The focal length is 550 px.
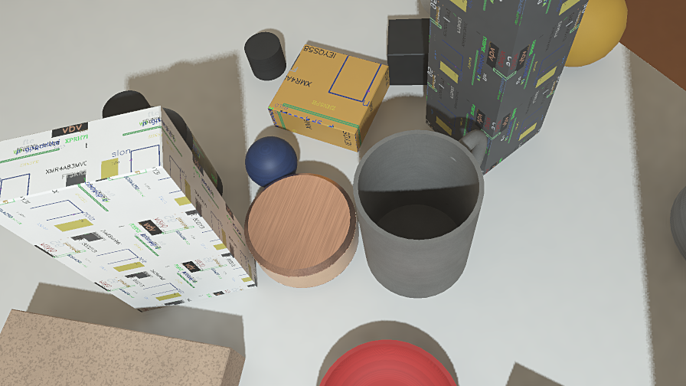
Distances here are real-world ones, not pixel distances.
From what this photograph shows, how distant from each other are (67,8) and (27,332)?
1.226 ft

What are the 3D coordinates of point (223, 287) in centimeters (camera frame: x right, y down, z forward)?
(-8.9, 7.1, 41.0)

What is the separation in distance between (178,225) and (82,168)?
0.066 metres

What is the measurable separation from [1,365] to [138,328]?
90mm

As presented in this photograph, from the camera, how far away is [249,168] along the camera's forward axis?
43.5 cm

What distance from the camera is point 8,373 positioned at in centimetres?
37.3

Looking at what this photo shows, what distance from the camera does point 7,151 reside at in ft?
0.902

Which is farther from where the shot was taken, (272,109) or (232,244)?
(272,109)

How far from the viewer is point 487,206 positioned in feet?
1.421

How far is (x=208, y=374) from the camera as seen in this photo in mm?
358

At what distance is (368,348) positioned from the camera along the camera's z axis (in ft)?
1.218

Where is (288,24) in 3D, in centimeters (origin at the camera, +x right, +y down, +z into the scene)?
(-5.5, -16.9, 54.8)

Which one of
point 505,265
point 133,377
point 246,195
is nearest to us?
point 133,377

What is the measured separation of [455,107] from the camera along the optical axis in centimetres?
41.4

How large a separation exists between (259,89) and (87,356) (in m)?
0.270

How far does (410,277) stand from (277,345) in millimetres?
114

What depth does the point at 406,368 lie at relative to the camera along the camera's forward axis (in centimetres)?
37.5

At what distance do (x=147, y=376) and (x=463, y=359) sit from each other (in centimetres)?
21.5

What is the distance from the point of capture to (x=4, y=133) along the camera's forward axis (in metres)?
0.522

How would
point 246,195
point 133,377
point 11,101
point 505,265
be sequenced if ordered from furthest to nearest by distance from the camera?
1. point 11,101
2. point 246,195
3. point 505,265
4. point 133,377

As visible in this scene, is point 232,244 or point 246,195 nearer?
point 232,244

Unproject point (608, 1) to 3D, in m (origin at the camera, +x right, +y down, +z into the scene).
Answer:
(0.208, -0.150, 0.429)
